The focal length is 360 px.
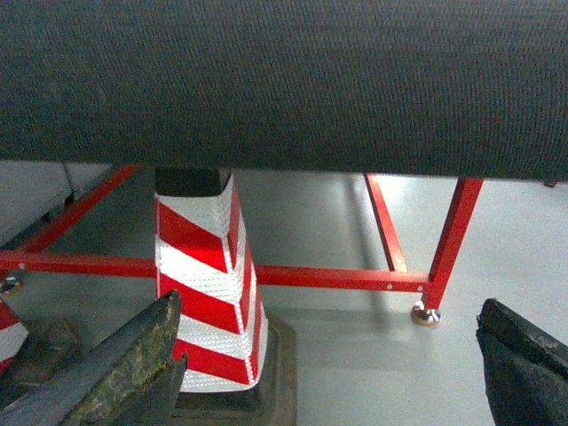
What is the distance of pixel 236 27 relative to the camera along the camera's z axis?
0.336 feet

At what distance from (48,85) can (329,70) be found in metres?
0.093

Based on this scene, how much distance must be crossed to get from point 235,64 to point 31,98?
7.3 cm

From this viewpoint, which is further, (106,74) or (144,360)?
(106,74)

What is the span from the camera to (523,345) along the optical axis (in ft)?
0.273

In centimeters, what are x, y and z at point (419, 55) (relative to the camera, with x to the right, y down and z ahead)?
(3.8, -4.9, 10.5)

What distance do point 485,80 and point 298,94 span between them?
5.8 centimetres

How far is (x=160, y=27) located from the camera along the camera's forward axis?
4.15 inches

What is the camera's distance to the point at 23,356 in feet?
2.637

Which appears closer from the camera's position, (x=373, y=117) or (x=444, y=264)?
(x=373, y=117)

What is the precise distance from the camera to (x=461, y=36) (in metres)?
0.104

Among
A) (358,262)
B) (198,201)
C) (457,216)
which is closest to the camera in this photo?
(198,201)

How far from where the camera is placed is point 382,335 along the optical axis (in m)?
0.985

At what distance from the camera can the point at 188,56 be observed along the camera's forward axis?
0.352 feet

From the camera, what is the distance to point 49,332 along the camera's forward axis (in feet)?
2.896

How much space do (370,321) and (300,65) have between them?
1.010 meters

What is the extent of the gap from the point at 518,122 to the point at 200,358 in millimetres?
667

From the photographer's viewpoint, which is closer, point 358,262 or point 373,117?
point 373,117

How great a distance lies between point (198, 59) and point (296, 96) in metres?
0.032

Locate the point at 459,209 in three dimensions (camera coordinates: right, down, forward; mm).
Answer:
(385, -23, 816)

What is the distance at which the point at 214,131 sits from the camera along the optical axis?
0.395ft

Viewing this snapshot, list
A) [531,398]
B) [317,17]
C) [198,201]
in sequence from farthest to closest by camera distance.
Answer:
[198,201]
[317,17]
[531,398]

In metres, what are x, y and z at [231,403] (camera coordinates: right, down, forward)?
(-0.125, 0.378, 0.728)
